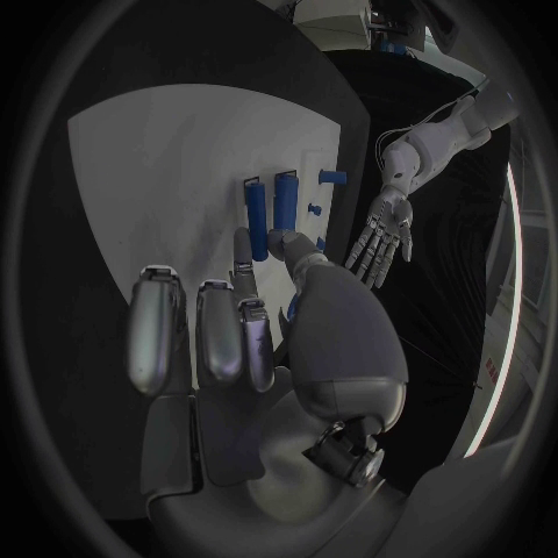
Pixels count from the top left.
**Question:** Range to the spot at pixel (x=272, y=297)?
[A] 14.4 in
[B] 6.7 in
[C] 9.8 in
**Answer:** [C]

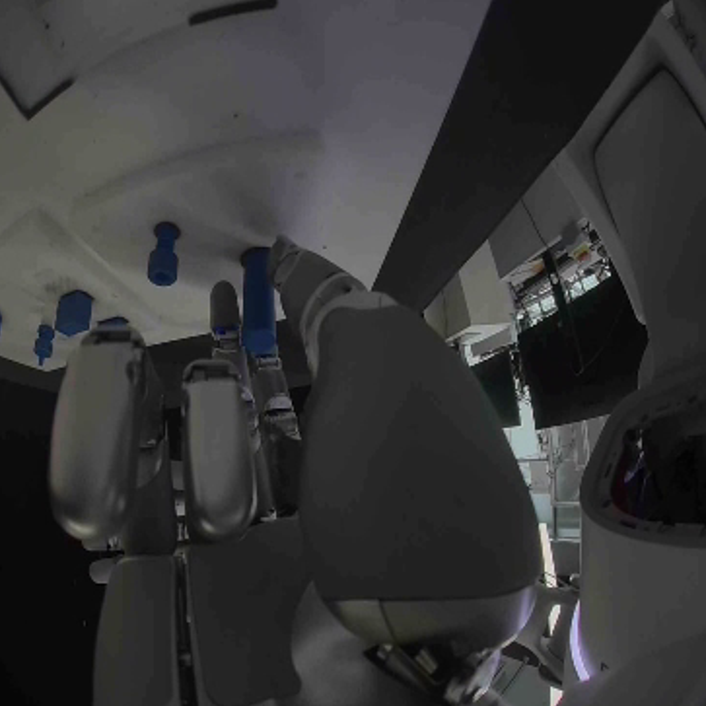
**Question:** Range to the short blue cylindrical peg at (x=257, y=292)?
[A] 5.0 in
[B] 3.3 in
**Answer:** [A]

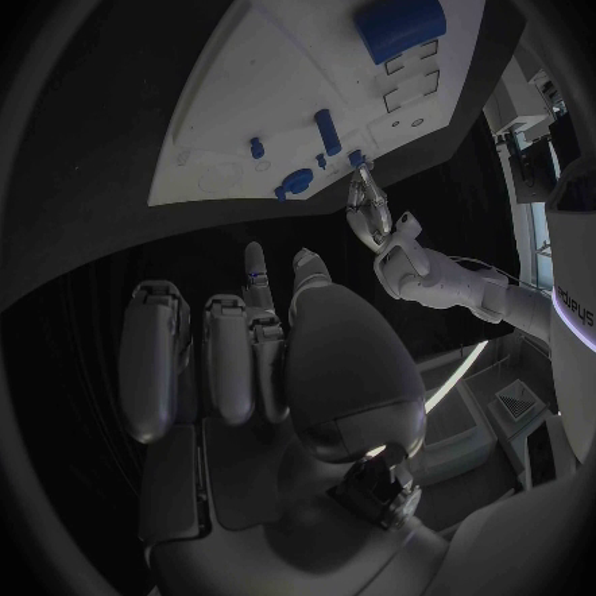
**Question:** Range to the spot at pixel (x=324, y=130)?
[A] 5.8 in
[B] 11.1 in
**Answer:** [A]

